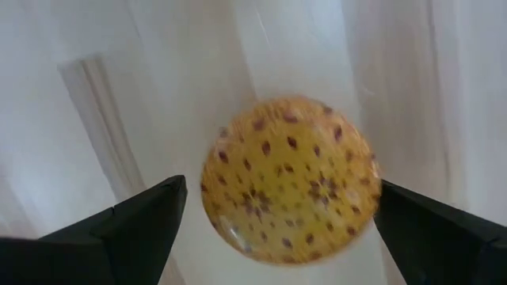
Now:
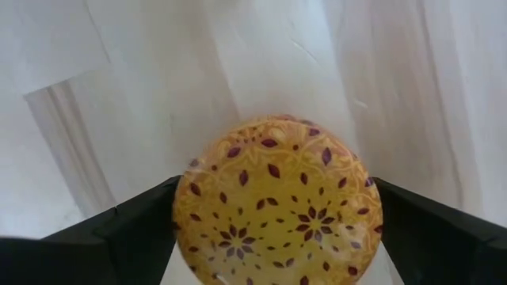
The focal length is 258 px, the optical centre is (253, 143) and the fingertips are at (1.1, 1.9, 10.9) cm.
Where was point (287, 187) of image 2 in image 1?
[303, 157]
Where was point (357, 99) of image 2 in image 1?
[364, 87]
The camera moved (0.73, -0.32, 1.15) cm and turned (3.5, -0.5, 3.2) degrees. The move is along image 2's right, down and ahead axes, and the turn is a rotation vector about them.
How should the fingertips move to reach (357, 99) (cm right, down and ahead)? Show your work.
Match in image 1: (364, 87)
Lens distortion: small
Without the rotation = (364, 87) rotated by (-3.5, 0.5, -3.2) degrees = (362, 97)
Parallax in x = 362 - 357 = 5 px, too small to triangulate
Depth by eye ≈ 10.4 cm
Right of the camera = (x - centre x) * depth / focal length = (357 - 253) * 10.4 / 258 = 4.2 cm
Down from the camera = (y - centre y) * depth / focal length = (99 - 143) * 10.4 / 258 = -1.8 cm
Offset = (right, down, depth) - fingertips = (4.2, -1.8, 10.4) - (1.1, 1.9, 10.9) = (3.1, -3.7, -0.5) cm
Would closing now pinch that exact spot? no
